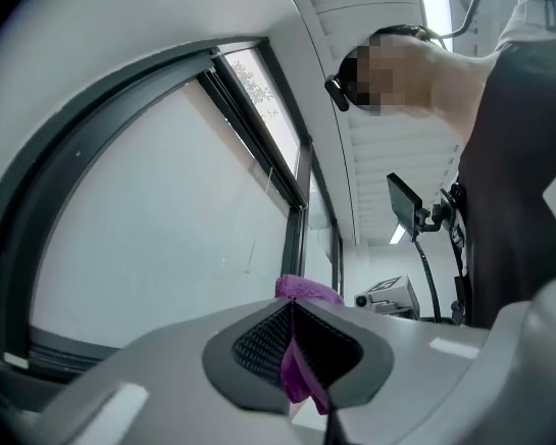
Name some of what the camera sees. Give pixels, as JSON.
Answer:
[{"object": "cloth", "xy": [308, 290]}]

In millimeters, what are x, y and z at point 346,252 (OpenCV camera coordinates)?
(1680, 748, 3529)

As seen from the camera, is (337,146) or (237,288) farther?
(337,146)

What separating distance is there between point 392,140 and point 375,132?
0.260m

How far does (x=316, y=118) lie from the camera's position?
51.88 inches

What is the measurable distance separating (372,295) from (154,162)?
20.80 inches

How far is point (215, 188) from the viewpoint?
1.608 feet

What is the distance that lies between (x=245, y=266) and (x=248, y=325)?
539 millimetres

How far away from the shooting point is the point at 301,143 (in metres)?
1.441

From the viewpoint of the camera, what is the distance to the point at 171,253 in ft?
1.113

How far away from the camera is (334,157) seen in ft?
5.550

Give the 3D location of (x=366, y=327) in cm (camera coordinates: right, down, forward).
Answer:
(4.2, 5.1, 5.8)

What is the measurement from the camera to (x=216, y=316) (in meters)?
0.075

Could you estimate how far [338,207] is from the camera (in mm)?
2539

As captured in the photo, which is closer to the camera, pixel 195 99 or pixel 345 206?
pixel 195 99

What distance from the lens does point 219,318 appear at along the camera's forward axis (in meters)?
0.073

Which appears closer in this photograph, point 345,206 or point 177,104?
point 177,104

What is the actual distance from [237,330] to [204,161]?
50.2 centimetres
